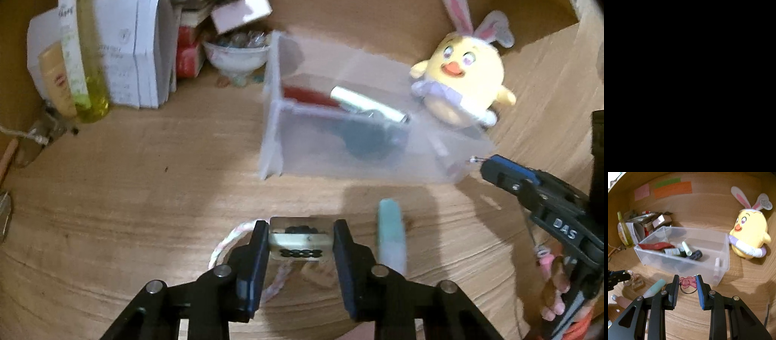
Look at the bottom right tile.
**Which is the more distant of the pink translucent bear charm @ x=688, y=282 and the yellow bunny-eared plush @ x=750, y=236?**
the yellow bunny-eared plush

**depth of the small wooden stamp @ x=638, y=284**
about 174 millimetres

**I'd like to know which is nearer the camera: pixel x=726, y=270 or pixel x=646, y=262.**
pixel x=726, y=270

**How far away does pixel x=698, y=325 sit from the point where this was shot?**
about 113 millimetres

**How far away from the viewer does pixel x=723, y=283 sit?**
about 189 millimetres

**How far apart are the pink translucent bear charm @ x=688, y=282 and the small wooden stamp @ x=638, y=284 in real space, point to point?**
about 153 millimetres

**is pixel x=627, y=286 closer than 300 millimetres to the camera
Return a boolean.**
true

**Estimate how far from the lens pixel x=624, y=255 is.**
about 296 millimetres

